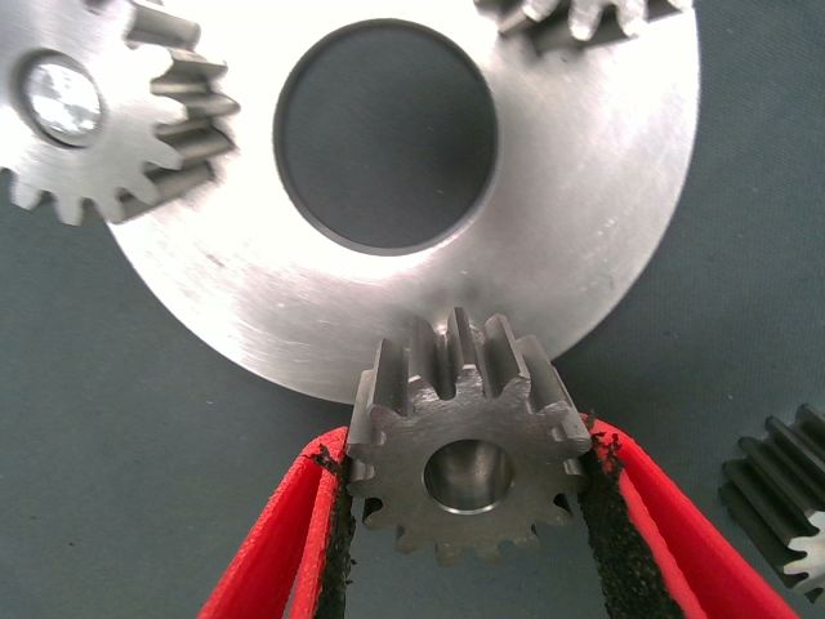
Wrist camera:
1. How wide does the smaller gear measure? Answer in cm.
3.8 cm
2. Which is closer to where the photo was taken from, the smaller gear or the shiny round steel plate?
the smaller gear
